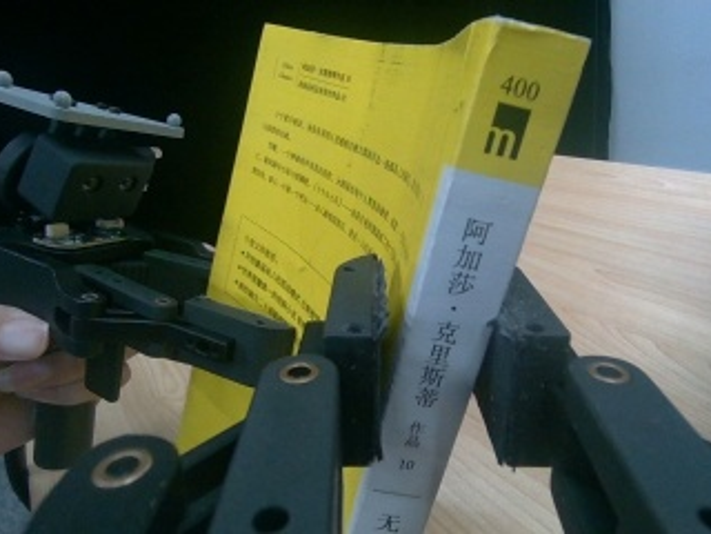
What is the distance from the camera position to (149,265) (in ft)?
0.721

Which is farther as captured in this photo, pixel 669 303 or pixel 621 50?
pixel 621 50

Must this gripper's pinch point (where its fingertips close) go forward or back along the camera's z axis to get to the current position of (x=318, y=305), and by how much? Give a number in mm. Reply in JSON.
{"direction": "forward", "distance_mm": 44}

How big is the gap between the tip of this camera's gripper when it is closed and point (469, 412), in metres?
0.187

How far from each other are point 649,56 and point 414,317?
1.992m

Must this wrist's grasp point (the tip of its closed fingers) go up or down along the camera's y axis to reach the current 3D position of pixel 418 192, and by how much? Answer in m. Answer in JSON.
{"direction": "up", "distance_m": 0.020}

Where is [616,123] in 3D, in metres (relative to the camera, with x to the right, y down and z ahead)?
(1.021, -0.560, 1.819)

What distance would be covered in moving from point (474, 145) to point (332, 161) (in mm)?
76

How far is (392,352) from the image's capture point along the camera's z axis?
8.3 cm

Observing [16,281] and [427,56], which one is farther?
[16,281]

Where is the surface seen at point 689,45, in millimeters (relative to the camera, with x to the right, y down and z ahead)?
(1097, -725, 1508)

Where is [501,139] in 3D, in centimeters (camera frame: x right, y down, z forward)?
(2.2, -1.9, 7.0)

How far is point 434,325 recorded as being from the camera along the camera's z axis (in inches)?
3.15

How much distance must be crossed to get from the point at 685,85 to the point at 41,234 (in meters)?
1.946

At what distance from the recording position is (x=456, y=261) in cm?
7.6

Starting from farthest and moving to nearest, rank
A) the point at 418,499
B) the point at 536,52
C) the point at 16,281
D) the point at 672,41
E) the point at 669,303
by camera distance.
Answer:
the point at 672,41 → the point at 669,303 → the point at 16,281 → the point at 418,499 → the point at 536,52

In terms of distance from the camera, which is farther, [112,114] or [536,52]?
[112,114]

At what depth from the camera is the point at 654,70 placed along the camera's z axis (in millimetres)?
1624

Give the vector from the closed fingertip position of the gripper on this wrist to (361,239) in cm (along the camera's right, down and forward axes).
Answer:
(-1.4, -1.4, 1.3)

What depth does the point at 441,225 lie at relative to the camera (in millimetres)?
75

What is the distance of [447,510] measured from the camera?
0.741 feet

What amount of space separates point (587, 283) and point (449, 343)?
31.2 centimetres

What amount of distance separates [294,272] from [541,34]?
0.116m

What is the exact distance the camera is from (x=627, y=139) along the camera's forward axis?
5.932ft

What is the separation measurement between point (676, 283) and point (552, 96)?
325mm

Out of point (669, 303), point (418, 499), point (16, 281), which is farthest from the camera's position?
point (669, 303)

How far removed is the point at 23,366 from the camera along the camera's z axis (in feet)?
0.664
